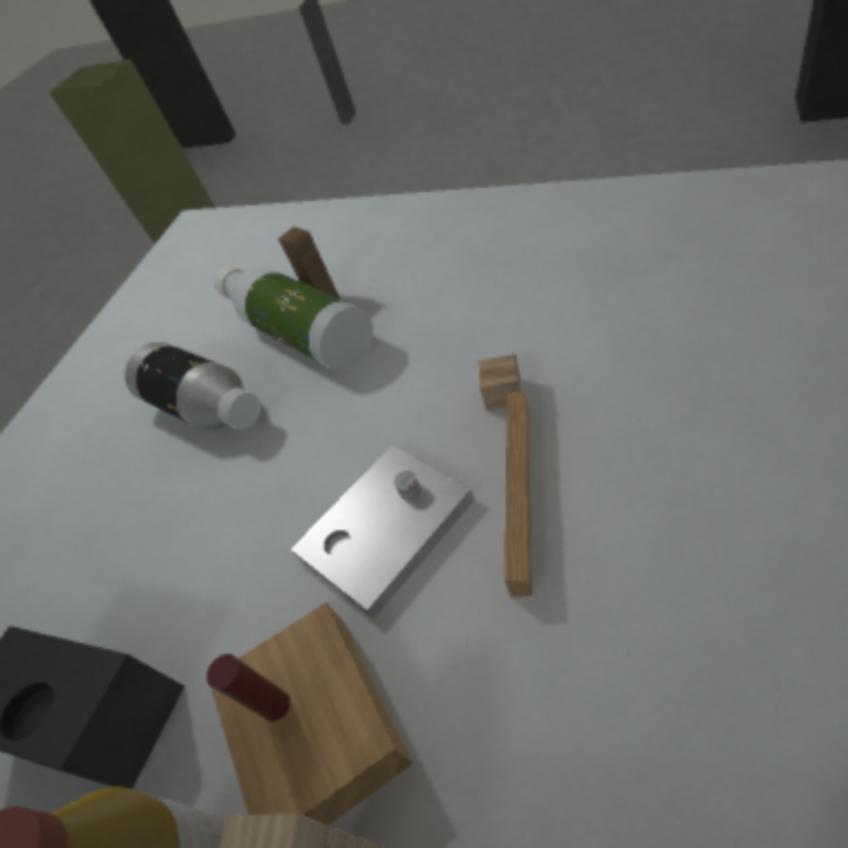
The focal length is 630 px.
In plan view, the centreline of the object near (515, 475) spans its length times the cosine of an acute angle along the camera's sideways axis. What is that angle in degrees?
84°.

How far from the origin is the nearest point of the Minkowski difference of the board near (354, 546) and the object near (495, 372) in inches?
2.6 inches.

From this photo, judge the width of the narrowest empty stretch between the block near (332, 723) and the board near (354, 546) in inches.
0.5 inches.

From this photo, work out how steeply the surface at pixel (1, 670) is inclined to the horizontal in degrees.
0°.

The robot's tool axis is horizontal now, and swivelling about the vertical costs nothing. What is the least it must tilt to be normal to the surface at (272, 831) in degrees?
90°.

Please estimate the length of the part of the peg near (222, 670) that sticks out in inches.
2.2 inches.

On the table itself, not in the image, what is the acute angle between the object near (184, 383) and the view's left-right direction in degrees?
35°.

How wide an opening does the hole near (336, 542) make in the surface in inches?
0.7 inches.

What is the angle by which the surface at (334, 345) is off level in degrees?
90°.

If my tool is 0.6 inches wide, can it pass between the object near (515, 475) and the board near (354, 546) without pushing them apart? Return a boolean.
True

